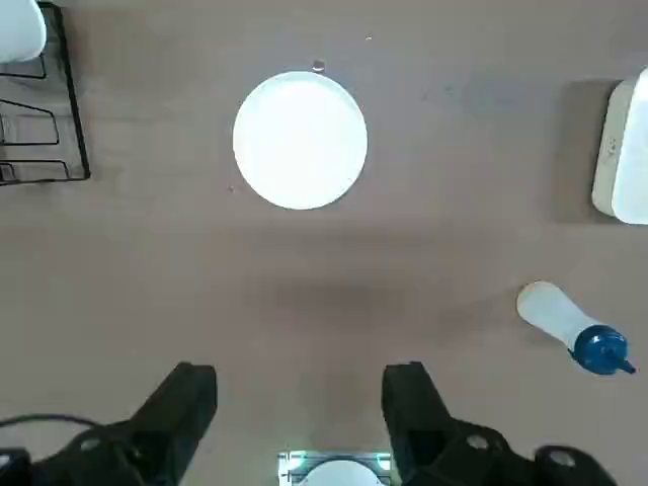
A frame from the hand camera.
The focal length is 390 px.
Is point (254, 149) at less than 20 centimetres from the camera? -> No.
Is the bottle at (557, 316) at less than 40 centimetres from the camera? -> No.
Is point (34, 393) at less than 52 centimetres from the camera? -> No.
Is the plate at (300, 140) at less than 22 centimetres from the camera? -> No.
Is point (137, 123) at less than 70 centimetres from the camera? -> Yes.
Is point (505, 27) at less than 76 centimetres from the camera? -> Yes.
What's the range from the camera to point (413, 104)? Use centimetres. Answer in a sentence. -> Seen from the camera, point (413, 104) lies at a depth of 54.4 centimetres.
